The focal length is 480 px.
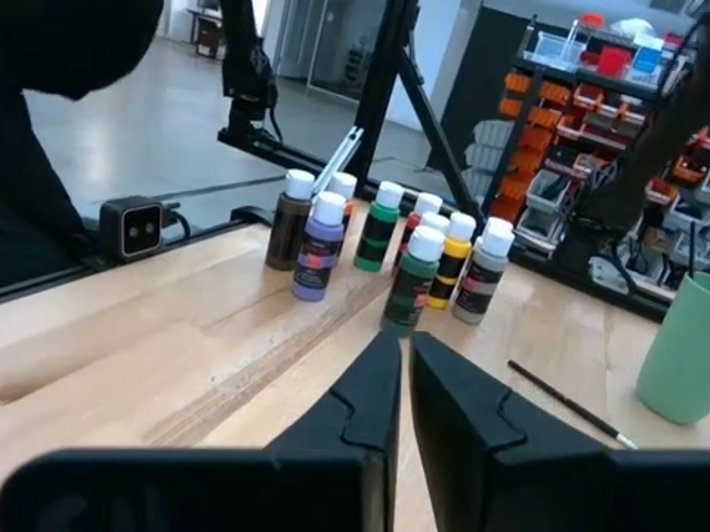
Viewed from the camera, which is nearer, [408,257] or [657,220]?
[408,257]

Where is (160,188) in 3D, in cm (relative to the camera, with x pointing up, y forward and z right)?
(44.2, 274.2, -110.9)

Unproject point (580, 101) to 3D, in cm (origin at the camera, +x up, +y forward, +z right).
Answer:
(67.4, 196.2, 92.2)

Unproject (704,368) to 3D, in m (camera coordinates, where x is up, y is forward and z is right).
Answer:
(-0.088, 0.409, 0.301)

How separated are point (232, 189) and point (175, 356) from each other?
2857 millimetres

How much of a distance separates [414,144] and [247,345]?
4.741 meters

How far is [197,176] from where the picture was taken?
306.7cm

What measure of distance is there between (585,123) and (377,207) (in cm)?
185.0

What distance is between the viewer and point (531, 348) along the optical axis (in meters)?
0.493

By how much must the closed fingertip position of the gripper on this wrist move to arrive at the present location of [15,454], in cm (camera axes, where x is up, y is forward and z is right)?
(-7.7, 13.4, -18.4)

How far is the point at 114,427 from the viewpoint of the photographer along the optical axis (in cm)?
27.3

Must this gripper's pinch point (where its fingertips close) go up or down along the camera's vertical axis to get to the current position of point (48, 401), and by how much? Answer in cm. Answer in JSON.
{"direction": "down", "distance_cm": 5.9}

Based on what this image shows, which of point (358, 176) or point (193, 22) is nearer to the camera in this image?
point (358, 176)

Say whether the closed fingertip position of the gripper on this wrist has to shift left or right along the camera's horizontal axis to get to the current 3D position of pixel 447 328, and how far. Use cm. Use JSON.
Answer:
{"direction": "right", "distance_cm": 8.2}

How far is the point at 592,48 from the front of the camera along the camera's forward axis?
7.033ft

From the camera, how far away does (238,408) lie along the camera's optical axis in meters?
0.311

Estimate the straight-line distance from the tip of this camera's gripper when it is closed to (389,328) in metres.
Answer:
0.333

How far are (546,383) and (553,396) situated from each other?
1.4cm

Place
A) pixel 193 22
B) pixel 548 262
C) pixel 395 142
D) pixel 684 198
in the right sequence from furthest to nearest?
pixel 193 22 > pixel 395 142 > pixel 684 198 > pixel 548 262

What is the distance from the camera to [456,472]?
72 mm

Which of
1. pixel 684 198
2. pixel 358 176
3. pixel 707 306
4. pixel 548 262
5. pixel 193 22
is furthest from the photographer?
pixel 193 22

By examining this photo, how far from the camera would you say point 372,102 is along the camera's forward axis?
0.738 meters

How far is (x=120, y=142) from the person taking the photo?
3238mm

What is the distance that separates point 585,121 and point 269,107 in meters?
1.637

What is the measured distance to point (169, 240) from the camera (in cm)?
48.8

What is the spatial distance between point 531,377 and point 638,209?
1.035ft

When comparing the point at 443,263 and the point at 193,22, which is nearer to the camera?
the point at 443,263
